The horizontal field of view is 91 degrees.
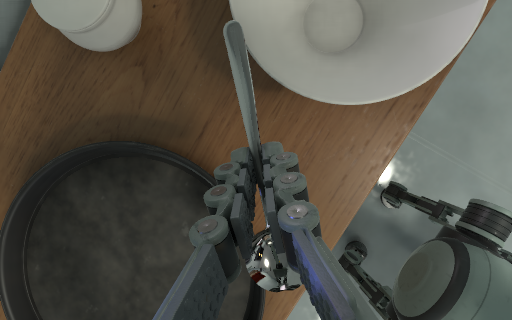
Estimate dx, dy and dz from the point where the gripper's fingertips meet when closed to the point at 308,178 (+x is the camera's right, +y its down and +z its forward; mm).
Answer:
(57, 13, 133)

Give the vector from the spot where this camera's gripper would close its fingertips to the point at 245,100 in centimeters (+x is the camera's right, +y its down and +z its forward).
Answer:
(-0.8, -4.4, 0.5)

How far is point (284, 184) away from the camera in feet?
0.358

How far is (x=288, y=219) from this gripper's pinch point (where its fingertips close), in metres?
0.064

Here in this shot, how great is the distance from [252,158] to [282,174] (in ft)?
0.137

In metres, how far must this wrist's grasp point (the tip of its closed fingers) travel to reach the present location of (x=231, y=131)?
0.145

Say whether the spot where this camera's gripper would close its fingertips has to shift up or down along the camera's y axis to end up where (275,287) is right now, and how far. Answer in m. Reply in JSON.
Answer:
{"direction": "down", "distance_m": 0.082}

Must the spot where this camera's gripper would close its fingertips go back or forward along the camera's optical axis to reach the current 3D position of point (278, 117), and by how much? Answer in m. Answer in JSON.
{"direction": "forward", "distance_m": 0.131}

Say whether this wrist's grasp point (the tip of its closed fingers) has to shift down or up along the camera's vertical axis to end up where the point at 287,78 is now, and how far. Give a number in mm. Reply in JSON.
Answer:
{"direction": "up", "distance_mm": 72}

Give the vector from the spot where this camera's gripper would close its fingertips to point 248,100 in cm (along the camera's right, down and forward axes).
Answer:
(-0.6, -4.4, 0.5)

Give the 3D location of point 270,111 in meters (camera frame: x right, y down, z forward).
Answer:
(0.016, -0.054, 0.281)

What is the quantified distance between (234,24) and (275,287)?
17.3 cm

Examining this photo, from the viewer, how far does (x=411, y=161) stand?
3.458ft

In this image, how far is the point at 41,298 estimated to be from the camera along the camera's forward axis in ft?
1.047

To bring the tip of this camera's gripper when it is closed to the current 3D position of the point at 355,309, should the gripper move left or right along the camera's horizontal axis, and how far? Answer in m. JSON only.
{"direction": "right", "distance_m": 0.022}

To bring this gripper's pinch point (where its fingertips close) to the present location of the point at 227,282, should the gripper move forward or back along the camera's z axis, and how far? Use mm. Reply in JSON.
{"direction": "back", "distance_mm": 55}

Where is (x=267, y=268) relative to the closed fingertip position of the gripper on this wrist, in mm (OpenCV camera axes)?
(6, 70, 32)

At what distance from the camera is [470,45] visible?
3.286ft

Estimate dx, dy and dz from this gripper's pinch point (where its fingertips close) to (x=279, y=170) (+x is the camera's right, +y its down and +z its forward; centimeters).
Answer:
(1.0, -0.3, -2.4)

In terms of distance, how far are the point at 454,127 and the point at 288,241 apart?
1243mm
